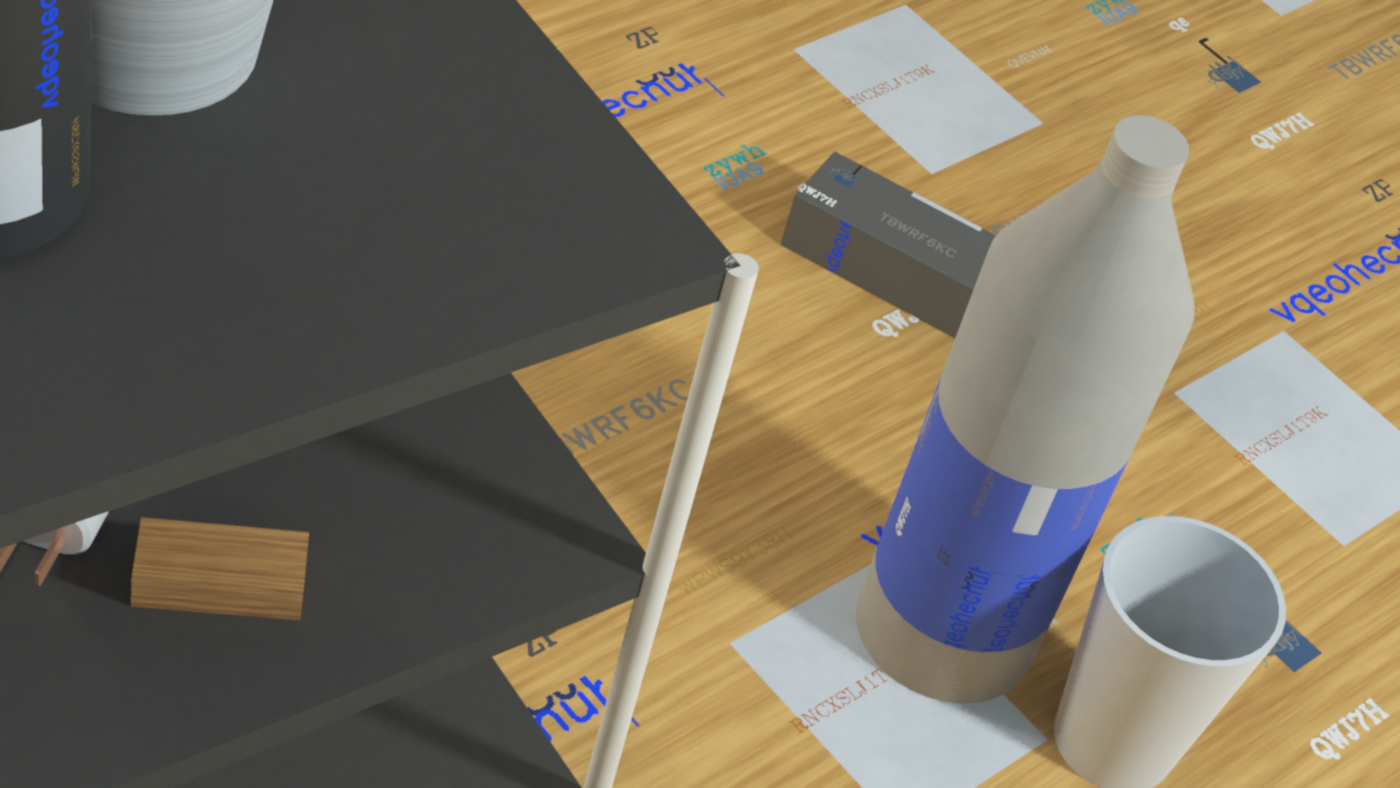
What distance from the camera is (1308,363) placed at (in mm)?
1343

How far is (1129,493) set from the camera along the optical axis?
4.103 feet

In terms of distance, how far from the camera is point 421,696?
90.3cm

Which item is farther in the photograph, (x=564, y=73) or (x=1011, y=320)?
(x=1011, y=320)

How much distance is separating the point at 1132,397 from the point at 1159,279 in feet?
0.18

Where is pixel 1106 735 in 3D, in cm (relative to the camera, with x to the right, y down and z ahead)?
(18.1, 15.2, 109.1)

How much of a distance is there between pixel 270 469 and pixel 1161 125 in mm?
381

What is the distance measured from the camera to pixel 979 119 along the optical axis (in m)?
1.43

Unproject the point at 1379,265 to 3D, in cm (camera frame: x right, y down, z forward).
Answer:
(39.2, -7.4, 141.1)

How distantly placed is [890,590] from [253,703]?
1.474 ft

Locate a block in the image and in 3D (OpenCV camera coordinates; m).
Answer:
[219,569], at (-0.145, 0.053, 0.737)

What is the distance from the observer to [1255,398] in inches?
51.81

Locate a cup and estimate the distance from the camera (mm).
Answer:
(1145,683), 1051 mm

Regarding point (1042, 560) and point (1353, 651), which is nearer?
point (1042, 560)

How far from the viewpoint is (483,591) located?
0.77 meters

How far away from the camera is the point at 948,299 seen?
4.231ft

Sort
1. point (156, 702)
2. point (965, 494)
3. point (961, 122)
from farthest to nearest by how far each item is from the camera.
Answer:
point (961, 122) → point (965, 494) → point (156, 702)

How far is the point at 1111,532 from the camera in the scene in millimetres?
1230

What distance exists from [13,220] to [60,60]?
0.05 m
